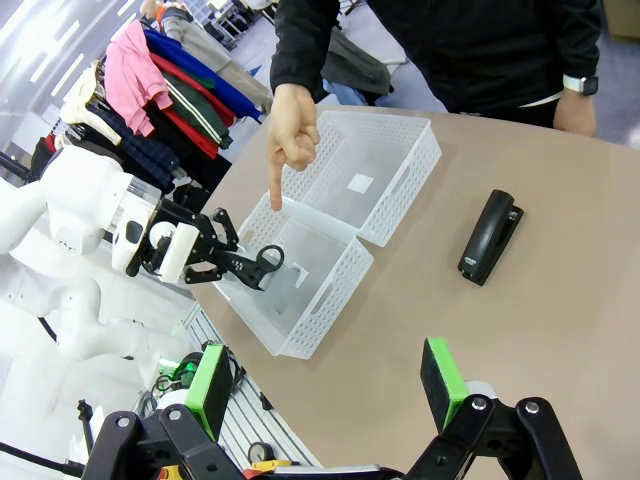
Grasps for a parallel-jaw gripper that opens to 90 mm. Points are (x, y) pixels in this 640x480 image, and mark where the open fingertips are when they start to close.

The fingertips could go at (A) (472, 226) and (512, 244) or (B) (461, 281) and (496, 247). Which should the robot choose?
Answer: A

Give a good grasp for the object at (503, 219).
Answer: [[469, 222], [512, 255]]

